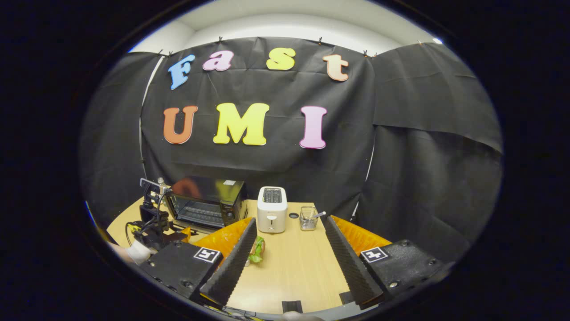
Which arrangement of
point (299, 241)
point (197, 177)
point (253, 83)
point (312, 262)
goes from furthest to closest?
1. point (253, 83)
2. point (197, 177)
3. point (299, 241)
4. point (312, 262)

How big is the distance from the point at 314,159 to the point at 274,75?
0.680 metres

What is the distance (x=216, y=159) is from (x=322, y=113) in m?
0.760

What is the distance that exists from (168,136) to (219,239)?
1.147 meters

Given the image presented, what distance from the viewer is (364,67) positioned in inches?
28.60

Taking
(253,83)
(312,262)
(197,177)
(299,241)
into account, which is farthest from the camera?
(253,83)

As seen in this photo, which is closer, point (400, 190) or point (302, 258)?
point (302, 258)

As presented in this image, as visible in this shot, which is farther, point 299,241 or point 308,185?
point 308,185

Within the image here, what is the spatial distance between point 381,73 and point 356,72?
0.200m

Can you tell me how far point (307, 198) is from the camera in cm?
95.8

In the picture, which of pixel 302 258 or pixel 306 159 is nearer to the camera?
pixel 302 258

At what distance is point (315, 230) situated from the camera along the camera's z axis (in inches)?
23.19

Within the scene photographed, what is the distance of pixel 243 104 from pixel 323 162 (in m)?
0.659

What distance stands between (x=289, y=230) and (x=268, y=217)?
145 millimetres

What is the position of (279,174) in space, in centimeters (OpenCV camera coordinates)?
(-5.0, 7.1, 90.7)

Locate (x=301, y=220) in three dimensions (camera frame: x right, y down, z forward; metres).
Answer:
(0.065, 0.299, 0.616)

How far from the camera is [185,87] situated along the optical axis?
700 mm

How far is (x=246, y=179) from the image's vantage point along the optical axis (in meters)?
0.906

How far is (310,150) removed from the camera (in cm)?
87.9

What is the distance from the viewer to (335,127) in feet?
2.806

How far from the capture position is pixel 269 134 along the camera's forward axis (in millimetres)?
855

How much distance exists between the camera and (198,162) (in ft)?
2.806

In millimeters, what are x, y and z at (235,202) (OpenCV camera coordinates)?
(-191, 158, 485)
